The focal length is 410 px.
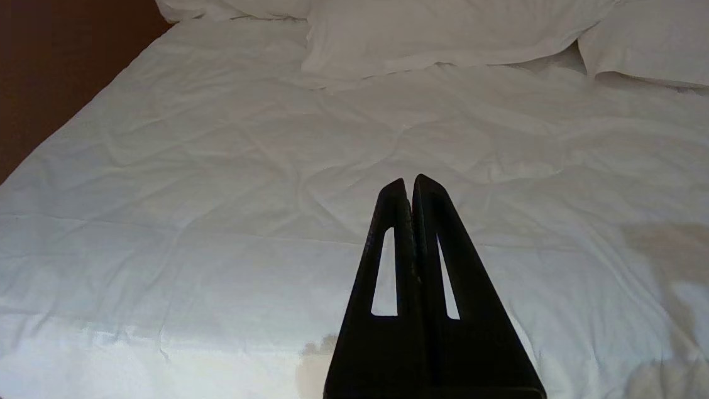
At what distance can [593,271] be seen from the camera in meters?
0.502

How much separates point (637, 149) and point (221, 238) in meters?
0.685

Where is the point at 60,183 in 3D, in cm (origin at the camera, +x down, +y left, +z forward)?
(-2.6, 47.3, 68.2)

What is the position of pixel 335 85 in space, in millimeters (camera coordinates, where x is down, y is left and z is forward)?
(-246, 39, 892)

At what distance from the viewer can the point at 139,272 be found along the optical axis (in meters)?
0.551

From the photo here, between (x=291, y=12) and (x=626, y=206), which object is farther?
(x=291, y=12)

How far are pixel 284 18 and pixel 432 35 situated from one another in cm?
46.6

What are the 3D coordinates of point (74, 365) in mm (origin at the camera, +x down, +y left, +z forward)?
(210, 354, 529)

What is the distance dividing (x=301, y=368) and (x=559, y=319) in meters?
0.306

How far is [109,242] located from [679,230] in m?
0.791

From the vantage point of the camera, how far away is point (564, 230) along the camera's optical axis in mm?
551

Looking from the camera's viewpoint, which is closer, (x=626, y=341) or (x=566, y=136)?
(x=626, y=341)

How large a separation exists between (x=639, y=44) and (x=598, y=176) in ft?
1.112

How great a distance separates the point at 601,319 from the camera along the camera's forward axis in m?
0.465

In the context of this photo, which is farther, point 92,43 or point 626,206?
point 92,43

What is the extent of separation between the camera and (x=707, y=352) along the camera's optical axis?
439 mm

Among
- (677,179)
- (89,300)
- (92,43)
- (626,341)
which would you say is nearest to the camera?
(626,341)

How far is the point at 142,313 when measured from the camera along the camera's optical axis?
0.518 metres

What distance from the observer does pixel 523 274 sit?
50.1cm

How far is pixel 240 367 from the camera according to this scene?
481 millimetres

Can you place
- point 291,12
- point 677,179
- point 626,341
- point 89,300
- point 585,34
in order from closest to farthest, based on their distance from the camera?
point 626,341 < point 89,300 < point 677,179 < point 585,34 < point 291,12

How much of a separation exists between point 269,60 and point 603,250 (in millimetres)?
803

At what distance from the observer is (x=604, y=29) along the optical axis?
0.823m
